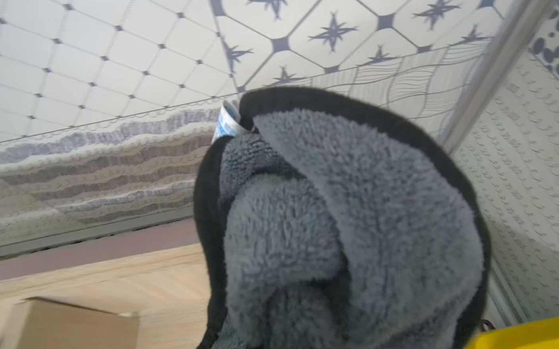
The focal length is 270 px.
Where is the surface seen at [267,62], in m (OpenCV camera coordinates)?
(-0.016, -0.139, 0.350)

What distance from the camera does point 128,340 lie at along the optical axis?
0.232 metres

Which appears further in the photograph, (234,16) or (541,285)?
(541,285)

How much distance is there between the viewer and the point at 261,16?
0.993 feet

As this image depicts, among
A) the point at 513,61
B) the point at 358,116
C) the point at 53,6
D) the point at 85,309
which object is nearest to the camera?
the point at 358,116

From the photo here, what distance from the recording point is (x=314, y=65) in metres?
0.364

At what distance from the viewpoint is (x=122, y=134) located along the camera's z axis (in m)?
0.415

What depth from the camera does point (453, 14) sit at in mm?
334

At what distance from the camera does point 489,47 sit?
0.382m

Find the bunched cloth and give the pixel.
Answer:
[340,239]

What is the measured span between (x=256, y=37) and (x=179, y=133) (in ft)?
0.638

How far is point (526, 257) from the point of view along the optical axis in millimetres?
435

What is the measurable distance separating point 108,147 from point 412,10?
476 millimetres

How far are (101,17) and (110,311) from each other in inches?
10.62

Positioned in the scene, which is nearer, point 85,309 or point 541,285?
point 85,309

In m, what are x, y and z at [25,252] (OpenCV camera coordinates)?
(-0.548, 0.157, 0.594)

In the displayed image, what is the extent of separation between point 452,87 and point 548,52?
0.412ft

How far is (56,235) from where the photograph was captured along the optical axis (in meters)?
0.606
